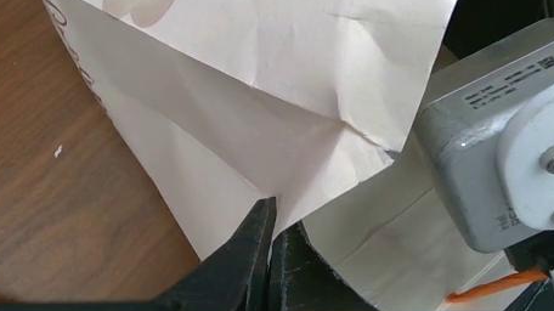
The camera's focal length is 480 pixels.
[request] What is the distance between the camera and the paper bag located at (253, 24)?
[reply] 13.1cm
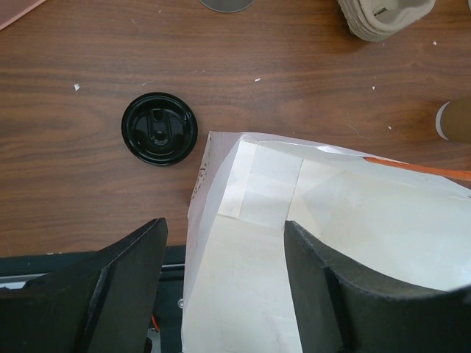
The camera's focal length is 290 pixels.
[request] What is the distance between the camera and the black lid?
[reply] 36.0cm
